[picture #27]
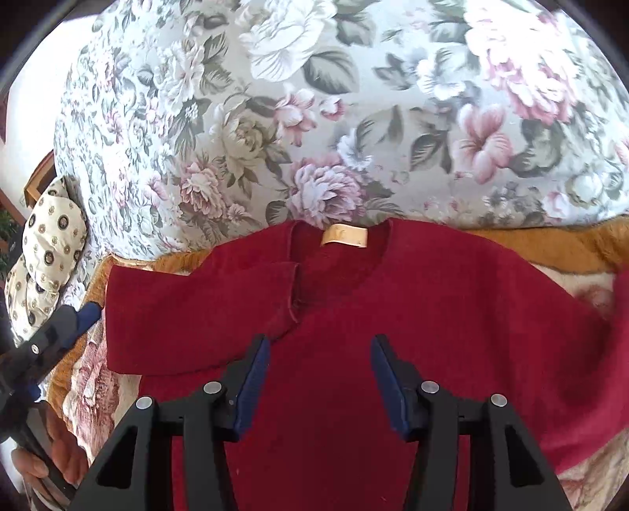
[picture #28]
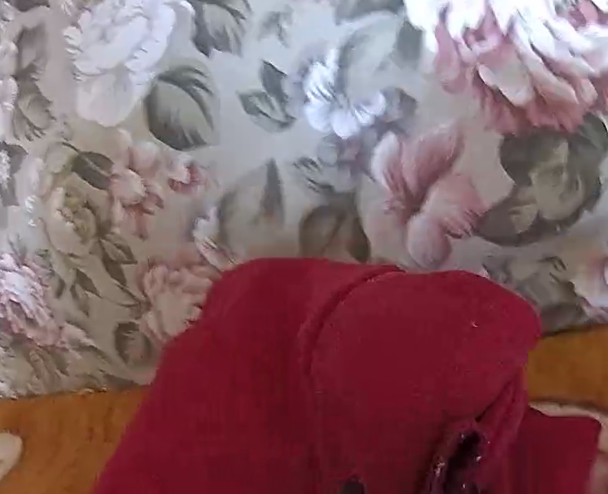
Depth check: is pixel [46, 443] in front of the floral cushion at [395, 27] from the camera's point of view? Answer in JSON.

{"result": false}

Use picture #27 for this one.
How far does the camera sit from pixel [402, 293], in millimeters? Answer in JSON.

{"result_mm": 172}

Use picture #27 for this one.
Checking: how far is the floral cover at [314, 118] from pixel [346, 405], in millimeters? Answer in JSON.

{"result_mm": 223}

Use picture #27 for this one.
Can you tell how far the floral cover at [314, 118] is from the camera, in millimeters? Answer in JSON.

{"result_mm": 177}

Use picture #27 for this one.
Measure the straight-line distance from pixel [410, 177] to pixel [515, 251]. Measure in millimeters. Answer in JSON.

{"result_mm": 110}

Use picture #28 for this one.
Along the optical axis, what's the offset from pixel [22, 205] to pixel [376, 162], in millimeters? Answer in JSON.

{"result_mm": -88}

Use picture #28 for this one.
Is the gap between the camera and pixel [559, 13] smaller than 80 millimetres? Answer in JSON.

{"result": false}

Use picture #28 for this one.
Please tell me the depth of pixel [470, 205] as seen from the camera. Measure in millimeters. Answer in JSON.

{"result_mm": 228}

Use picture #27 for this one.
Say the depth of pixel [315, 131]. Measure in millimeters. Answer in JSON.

{"result_mm": 184}

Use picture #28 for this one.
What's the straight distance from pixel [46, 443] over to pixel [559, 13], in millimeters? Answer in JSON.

{"result_mm": 430}

